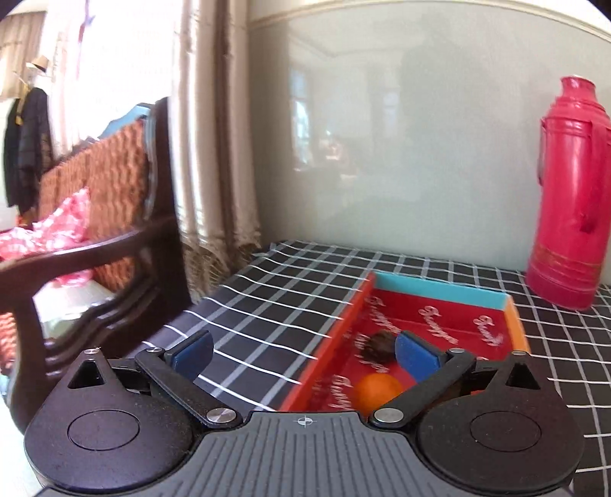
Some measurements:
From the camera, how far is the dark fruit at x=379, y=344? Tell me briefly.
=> Depth: 0.258 meters.
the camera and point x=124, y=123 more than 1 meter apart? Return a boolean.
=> false
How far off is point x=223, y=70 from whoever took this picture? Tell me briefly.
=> Estimated at 0.467 meters.
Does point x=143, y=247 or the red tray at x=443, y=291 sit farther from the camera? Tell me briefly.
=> Point x=143, y=247, I'd say.
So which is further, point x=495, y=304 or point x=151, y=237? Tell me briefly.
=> Probably point x=151, y=237.
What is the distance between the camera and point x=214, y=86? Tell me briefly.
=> The depth is 0.470 meters.
